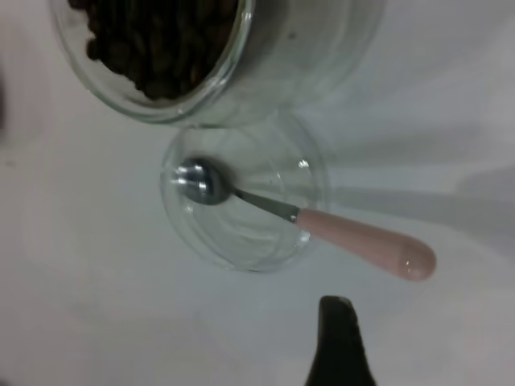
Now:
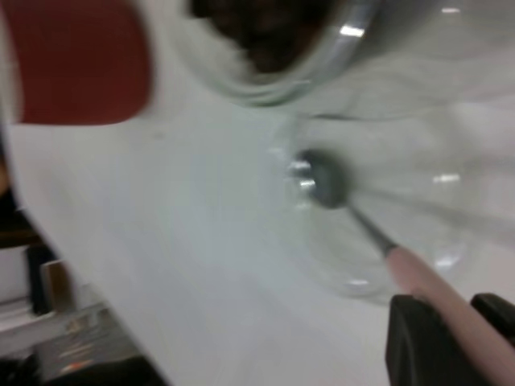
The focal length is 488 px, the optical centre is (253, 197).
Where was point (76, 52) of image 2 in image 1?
out of view
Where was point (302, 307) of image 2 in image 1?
[201, 292]
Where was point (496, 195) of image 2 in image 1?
[335, 171]
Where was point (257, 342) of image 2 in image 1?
[161, 336]
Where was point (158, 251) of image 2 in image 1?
[41, 279]
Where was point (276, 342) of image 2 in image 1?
[180, 330]
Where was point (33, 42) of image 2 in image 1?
out of view
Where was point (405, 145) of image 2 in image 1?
[268, 145]
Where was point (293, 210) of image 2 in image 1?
[183, 210]
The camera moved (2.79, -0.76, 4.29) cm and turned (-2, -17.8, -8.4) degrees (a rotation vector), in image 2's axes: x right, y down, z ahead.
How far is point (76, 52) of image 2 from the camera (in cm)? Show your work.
Same point in image 1: out of view, so can't triangulate
Estimated depth: about 29.7 cm
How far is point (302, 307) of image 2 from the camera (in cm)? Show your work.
Same point in image 1: (201, 292)
Lens distortion: small
Corrected for the turn = (201, 292) rotated by (2, 17.8, 8.4) degrees = (341, 278)
Shift in x = 341 - 302 = 39 px
Pixels from centre = 341 - 253 = 88 px
Depth = (focal length * move right - pixels from centre * move ahead) / shift = (488 * 2.79 - 88 * 4.29) / 39 = (1361.52 - 377.52) / 39 = 984 / 39 = 25.2 cm
